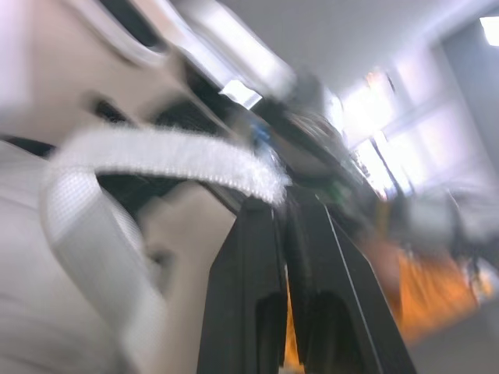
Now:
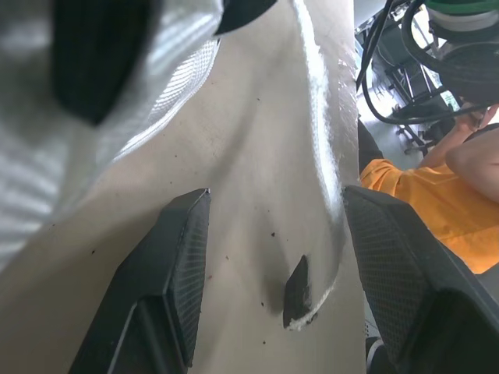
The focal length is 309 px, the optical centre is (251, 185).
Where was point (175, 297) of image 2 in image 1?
on the gripper
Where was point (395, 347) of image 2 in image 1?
on the gripper
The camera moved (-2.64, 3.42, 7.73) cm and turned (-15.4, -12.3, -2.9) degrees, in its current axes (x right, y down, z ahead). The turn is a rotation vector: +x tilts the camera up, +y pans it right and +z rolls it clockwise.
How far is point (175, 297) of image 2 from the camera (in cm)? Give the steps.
Same point in image 1: it moves with the camera, so can't triangulate
Depth by eye ≈ 6.1 cm
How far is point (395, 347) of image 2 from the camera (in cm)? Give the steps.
Same point in image 1: it moves with the camera, so can't triangulate
Depth by eye ≈ 6.6 cm
